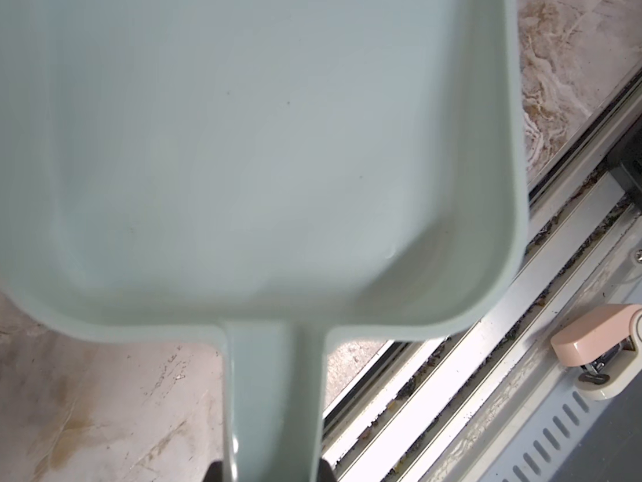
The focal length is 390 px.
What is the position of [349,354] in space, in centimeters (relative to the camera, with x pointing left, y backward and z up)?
(-1.7, -26.0, -7.1)

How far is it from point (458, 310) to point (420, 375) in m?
0.202

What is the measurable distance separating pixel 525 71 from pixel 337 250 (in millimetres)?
282

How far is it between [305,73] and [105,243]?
0.069 m

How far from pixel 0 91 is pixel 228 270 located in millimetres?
63

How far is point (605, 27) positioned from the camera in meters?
0.348

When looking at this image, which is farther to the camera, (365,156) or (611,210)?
(611,210)

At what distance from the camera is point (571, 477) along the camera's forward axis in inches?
11.55

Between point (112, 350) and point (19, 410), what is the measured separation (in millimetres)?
60

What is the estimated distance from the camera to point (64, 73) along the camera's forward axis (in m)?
0.093

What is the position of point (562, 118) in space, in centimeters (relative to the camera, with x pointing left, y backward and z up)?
(-17.7, -32.8, 8.4)

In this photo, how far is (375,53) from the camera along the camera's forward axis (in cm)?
11.7

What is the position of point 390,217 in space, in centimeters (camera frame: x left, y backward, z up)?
(-1.9, -11.6, 0.6)

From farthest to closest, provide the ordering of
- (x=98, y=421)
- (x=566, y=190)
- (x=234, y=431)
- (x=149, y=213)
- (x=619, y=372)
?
(x=566, y=190) → (x=619, y=372) → (x=98, y=421) → (x=149, y=213) → (x=234, y=431)

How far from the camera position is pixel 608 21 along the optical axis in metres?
0.350

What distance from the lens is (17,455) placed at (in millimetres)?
196

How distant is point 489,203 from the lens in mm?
108

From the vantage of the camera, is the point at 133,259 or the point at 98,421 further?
the point at 98,421

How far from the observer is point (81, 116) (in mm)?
94

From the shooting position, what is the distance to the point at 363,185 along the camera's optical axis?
115 millimetres

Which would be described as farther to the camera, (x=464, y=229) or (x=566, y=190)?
(x=566, y=190)

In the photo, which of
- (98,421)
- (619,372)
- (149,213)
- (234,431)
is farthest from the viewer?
(619,372)

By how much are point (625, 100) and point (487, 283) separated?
0.334m
